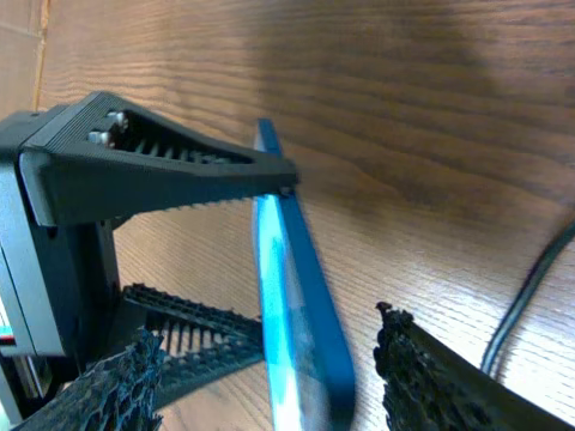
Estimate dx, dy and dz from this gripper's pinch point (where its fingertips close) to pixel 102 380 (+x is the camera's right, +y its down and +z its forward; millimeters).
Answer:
(-24, -5, -28)

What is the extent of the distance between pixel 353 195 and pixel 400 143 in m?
0.039

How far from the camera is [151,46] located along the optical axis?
0.387m

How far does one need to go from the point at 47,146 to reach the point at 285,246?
0.064 meters

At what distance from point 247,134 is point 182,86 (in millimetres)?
105

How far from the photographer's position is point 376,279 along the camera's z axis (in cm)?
21.9

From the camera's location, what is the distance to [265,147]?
17.0 cm

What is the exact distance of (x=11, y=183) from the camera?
0.083 m

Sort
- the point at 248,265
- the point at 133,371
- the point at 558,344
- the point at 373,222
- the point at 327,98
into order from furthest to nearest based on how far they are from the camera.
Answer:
1. the point at 248,265
2. the point at 327,98
3. the point at 373,222
4. the point at 558,344
5. the point at 133,371

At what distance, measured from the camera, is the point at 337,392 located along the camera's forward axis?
0.069 meters

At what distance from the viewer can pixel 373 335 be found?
0.721 ft

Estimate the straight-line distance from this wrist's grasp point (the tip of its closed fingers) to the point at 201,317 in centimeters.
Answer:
9.1

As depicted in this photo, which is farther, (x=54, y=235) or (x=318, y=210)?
(x=318, y=210)

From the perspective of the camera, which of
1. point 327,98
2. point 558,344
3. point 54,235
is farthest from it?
point 327,98

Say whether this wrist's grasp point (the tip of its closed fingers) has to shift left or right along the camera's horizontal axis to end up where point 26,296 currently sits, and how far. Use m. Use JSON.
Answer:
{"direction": "left", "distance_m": 0.061}

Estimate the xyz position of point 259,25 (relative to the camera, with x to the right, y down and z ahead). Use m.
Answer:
(-0.021, -0.140, 0.285)

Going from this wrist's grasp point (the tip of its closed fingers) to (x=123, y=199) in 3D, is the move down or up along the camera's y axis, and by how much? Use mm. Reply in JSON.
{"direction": "up", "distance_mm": 39}

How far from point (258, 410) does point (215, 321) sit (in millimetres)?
133

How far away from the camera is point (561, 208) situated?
0.168 meters

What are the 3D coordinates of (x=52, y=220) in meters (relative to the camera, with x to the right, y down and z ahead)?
(-0.057, 0.001, 0.090)

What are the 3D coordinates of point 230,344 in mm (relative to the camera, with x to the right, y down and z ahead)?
(-25, 56, 167)

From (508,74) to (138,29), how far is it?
1.215 ft

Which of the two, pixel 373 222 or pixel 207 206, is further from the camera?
pixel 207 206

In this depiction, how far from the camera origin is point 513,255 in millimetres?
178

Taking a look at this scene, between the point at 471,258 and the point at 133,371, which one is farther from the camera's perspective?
the point at 471,258

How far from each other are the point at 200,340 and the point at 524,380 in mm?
140

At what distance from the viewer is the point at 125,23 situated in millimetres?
427
